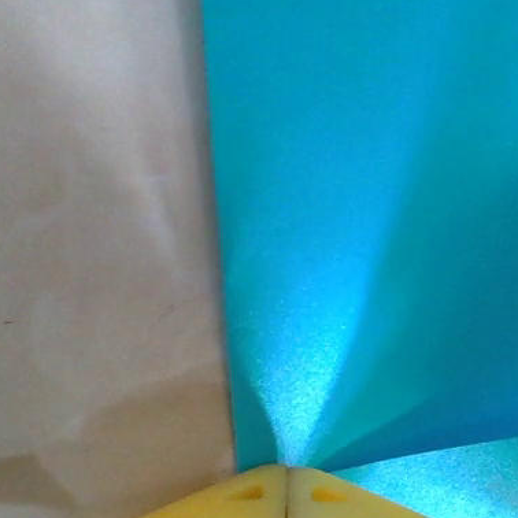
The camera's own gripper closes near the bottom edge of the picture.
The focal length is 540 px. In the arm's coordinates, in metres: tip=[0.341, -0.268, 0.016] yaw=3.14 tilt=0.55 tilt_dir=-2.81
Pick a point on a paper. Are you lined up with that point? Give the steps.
Paper: pixel (429, 213)
Going straight down, the gripper lands at: (283, 490)
Error right in the picture ~ 0.028 m
Error up in the picture ~ 0.048 m
Picture right, in the arm's axes = (cos(yaw), sin(yaw)) = (cos(3.14), sin(3.14)) = (-1.000, 0.002)
Picture up, in the arm's axes = (-sin(yaw), cos(yaw)) = (-0.002, -1.000)
Move = error right * picture right + error up * picture up = 0.028 * (-1.000, 0.002) + 0.048 * (-0.002, -1.000) = (-0.028, -0.048) m
Goal = tip + move = (0.341, -0.268) + (-0.028, -0.048) = (0.313, -0.316) m
Length of the move = sqrt((-0.028)**2 + (-0.048)**2) = 0.056 m
Lined up (within 0.02 m)? 0.056 >= 0.02, so no
